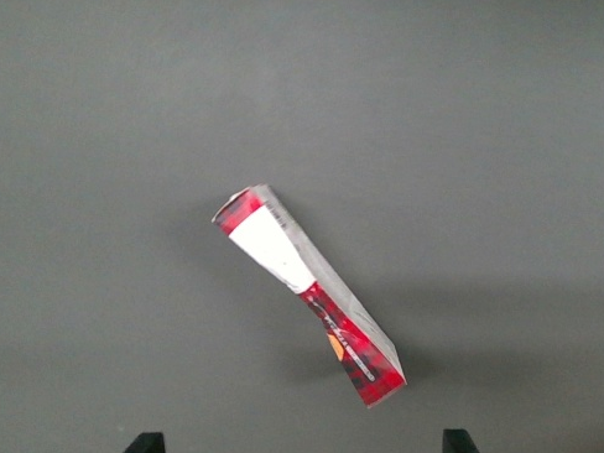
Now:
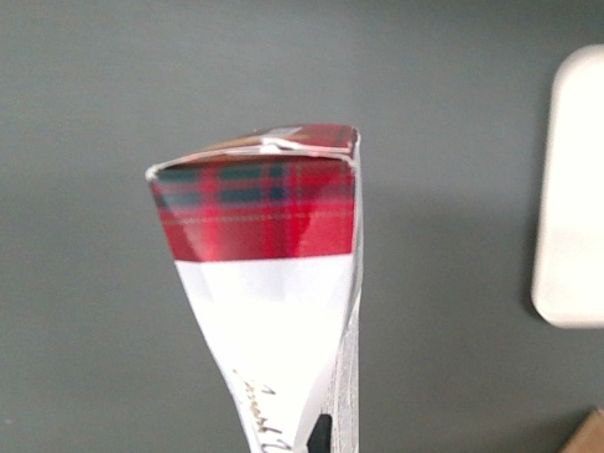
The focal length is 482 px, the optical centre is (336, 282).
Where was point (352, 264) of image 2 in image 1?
moved
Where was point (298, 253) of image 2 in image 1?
moved
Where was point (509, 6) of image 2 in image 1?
out of view
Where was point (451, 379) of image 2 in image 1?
[602, 354]
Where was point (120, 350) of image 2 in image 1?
[250, 343]
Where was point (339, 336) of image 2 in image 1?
moved
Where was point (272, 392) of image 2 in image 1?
moved
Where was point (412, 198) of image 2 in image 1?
[560, 160]
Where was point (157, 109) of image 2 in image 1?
[302, 84]
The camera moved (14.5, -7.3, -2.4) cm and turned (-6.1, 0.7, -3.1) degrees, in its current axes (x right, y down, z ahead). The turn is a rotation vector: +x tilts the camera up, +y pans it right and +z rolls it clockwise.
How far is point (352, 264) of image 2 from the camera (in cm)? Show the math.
In image 1: it moved, so can't triangulate
Depth: about 10.4 cm
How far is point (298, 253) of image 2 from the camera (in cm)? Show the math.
In image 1: it moved, so can't triangulate
Depth: about 9.9 cm
